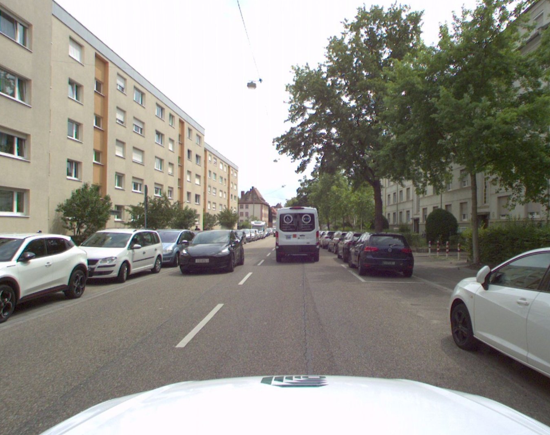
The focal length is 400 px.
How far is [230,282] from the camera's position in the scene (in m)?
11.7

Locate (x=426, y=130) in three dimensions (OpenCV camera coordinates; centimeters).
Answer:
(615, -345, 1590)

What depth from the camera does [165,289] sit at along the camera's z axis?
10804mm

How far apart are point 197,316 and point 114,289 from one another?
511 centimetres

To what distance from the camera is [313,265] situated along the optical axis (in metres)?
16.5

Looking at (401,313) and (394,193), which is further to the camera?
(394,193)

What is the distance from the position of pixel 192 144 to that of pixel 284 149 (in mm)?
25626

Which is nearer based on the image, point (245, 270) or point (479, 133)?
point (479, 133)

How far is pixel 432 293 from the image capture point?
9.64m

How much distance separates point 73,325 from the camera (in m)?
6.86

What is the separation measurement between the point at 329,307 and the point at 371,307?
34.1 inches

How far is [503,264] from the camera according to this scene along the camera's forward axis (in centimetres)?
455

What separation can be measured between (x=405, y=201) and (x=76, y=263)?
5022 cm

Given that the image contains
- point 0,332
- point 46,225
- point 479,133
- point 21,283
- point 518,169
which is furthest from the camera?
point 46,225

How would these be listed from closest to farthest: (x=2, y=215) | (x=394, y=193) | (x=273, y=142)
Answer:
(x=2, y=215) → (x=273, y=142) → (x=394, y=193)

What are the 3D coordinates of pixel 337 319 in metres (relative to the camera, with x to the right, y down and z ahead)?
(1.07, 1.72, 6.73)

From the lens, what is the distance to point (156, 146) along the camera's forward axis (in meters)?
42.3

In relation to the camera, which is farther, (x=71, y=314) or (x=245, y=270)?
(x=245, y=270)

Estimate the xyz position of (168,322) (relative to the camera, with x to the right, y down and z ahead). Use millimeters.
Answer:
(-1803, 1772, 6827)

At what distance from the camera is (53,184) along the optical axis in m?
26.2

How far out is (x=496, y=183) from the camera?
16.7 meters

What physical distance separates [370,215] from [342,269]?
2885 centimetres

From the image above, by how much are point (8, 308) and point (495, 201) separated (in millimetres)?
31567
